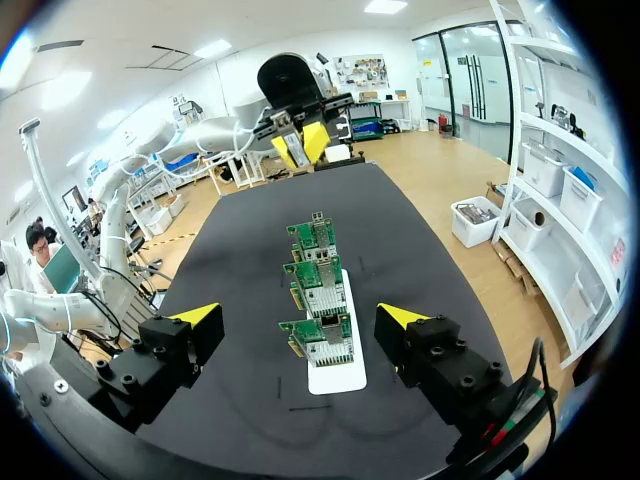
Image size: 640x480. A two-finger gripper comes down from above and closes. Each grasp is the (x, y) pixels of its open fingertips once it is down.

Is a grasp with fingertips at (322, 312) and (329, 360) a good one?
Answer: Yes

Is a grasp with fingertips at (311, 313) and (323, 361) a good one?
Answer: Yes

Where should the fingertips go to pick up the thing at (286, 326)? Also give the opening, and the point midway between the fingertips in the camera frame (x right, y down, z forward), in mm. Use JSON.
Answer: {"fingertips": [[275, 341], [366, 325]], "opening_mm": 90, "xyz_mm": [12, 96, 185]}

